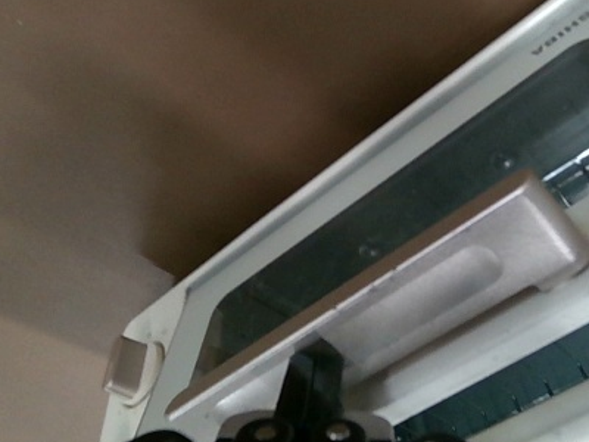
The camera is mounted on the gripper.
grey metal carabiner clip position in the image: No grey metal carabiner clip visible
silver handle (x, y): x=457, y=271
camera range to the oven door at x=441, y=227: 14.7 centimetres
